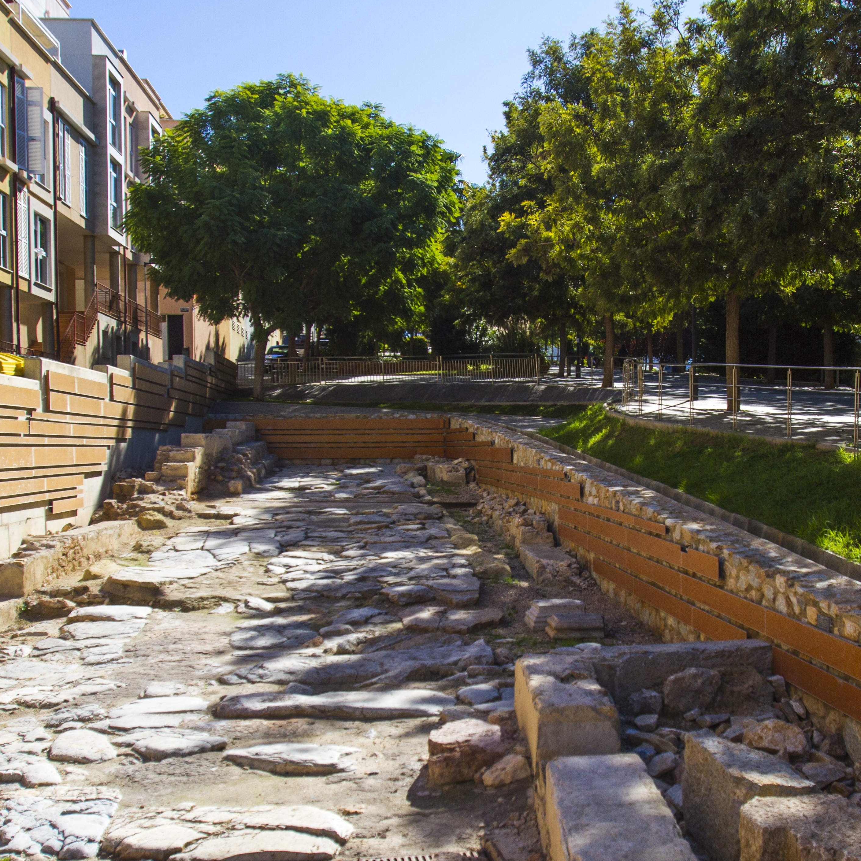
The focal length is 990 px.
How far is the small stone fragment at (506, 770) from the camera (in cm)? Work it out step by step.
Opposite edges: (481, 779), (529, 763)
Physical size ≈ 26.0 cm
Size in pixels = √((529 - 481)² + (779 - 763)²) = 51 px
Depth = focal length × physical size / size in pixels = 990 × 26.0 / 51 = 504.7 cm
